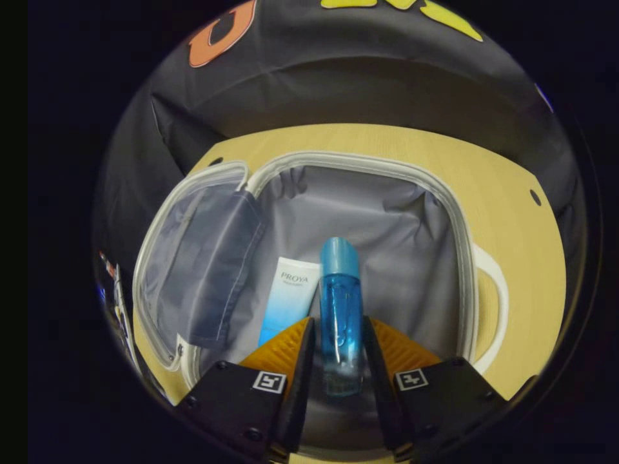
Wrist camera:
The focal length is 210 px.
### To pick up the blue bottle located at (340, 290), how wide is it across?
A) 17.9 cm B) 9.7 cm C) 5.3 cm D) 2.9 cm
D) 2.9 cm

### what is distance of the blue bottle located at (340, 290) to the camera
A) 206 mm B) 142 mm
B) 142 mm

